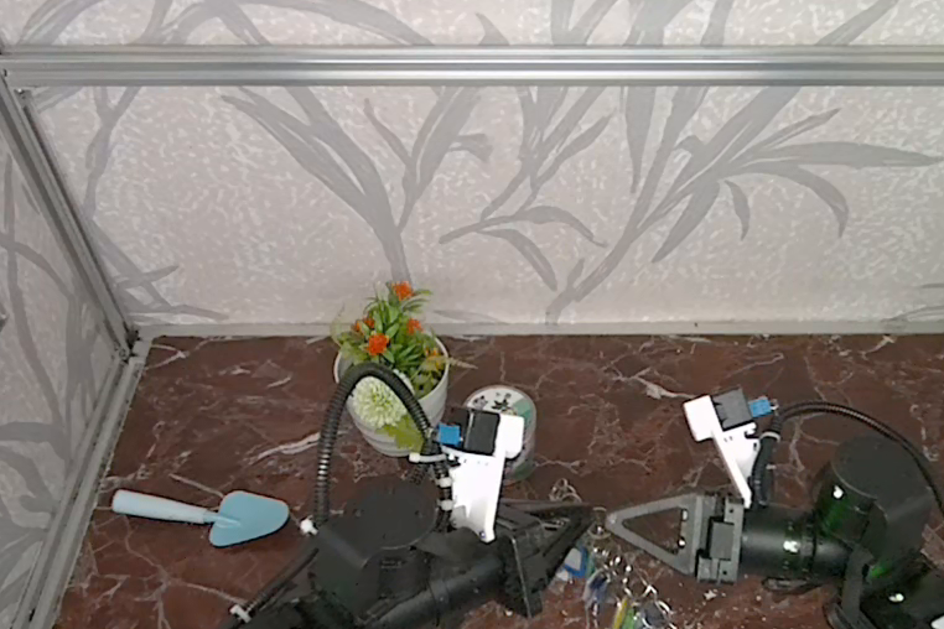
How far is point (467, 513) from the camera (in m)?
0.66
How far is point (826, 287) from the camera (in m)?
1.25
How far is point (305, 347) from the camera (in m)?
1.23
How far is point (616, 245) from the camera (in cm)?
119.2
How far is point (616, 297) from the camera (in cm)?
124.7
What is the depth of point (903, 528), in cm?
61.2
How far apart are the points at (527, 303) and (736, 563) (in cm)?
66.3
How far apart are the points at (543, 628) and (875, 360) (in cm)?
59.4
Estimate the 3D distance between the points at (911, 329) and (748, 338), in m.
0.24
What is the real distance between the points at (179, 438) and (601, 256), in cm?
58.5
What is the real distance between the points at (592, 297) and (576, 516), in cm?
60.2
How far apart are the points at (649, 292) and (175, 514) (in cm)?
67.2
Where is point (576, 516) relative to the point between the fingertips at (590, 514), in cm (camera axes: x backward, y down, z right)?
1.3, 0.0, -1.2
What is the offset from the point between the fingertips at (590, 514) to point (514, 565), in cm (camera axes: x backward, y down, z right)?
8.6, 2.5, -5.9
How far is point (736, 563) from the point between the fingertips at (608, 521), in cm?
10.9
